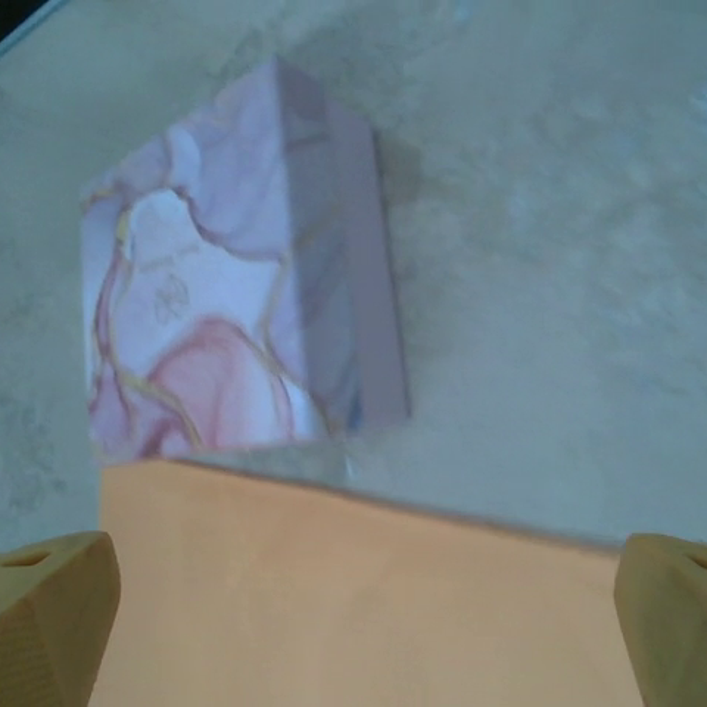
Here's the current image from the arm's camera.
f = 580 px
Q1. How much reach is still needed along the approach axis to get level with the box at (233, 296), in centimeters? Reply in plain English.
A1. Depth-wise, along the approach, the box at (233, 296) lies in front of the fingers by 14.7 cm.

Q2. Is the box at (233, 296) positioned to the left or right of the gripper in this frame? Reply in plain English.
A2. For alignment with the box at (233, 296), the direction of travel is left.

